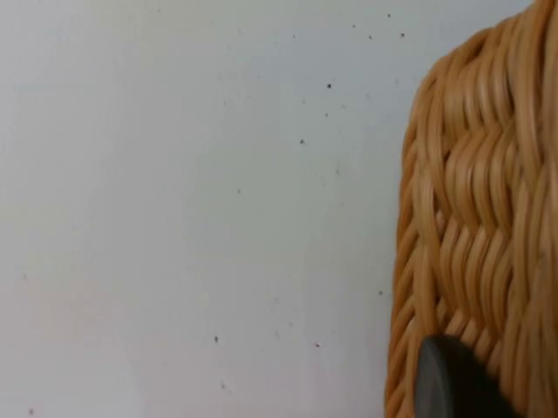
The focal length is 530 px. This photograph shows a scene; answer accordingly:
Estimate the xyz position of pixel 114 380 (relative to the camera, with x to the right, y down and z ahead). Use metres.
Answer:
(-0.047, 0.045, 0.151)

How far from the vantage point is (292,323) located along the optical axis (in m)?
0.174

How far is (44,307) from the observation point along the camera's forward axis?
0.475ft

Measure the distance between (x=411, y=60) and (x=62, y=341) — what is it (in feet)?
0.490

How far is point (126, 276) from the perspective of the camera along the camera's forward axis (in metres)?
0.154

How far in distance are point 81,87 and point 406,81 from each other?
4.35 inches

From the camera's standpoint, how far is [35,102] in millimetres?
146

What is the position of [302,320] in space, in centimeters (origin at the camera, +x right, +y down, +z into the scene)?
(0.7, 3.3, 17.5)

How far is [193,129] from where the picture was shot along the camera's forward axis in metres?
0.164

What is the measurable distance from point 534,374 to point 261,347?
0.090m

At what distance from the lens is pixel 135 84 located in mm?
159

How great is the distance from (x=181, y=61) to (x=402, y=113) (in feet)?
0.261

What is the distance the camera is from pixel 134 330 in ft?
0.506

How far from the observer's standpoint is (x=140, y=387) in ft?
0.505

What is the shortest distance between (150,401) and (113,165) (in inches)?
2.71

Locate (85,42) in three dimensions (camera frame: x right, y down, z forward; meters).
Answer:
(-0.056, -0.050, 0.153)

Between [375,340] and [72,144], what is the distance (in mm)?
116

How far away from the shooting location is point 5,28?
14.3 centimetres
